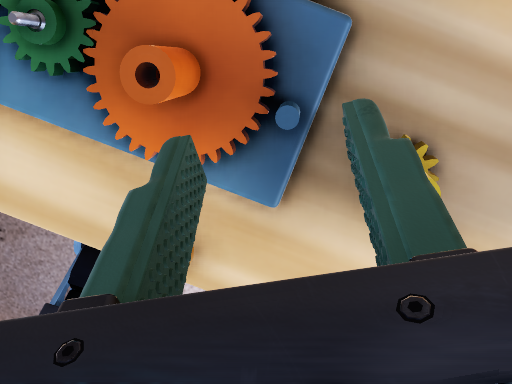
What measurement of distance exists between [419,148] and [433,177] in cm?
1.8

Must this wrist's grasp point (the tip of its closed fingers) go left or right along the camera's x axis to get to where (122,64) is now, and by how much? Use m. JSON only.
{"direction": "left", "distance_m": 0.060}

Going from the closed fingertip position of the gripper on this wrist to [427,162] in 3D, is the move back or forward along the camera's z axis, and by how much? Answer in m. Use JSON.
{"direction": "forward", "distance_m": 0.088}

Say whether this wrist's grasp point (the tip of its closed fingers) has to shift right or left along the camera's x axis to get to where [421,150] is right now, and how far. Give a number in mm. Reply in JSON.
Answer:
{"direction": "right", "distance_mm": 85}

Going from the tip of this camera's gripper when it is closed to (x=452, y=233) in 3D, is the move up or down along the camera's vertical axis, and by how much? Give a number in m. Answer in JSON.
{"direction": "down", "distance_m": 0.025}

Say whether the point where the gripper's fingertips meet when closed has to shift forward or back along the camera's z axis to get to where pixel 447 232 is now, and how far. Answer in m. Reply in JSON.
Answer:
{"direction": "back", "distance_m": 0.067}

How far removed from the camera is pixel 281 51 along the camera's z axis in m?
0.230

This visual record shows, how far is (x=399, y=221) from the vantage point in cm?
9.0

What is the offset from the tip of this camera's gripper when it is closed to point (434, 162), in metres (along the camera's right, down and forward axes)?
(0.092, 0.001, 0.088)

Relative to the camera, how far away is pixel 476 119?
0.240 metres

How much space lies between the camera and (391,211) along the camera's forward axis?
3.69 inches

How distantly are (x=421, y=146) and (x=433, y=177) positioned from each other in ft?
0.062

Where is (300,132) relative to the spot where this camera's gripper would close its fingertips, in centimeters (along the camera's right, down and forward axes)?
(1.9, -1.6, 8.9)

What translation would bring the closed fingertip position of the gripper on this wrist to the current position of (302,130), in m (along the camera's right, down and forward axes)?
(0.020, -0.017, 0.089)

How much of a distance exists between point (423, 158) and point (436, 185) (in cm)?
4.7

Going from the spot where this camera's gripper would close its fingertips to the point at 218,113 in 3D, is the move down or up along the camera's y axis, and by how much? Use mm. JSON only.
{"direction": "up", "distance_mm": 24}

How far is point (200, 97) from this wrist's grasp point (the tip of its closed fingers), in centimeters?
8.9

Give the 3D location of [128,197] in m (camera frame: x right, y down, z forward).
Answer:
(-0.036, 0.002, 0.124)

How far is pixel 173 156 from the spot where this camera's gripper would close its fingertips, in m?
0.034

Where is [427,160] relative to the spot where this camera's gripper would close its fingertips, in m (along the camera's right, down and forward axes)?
(0.088, -0.001, 0.088)
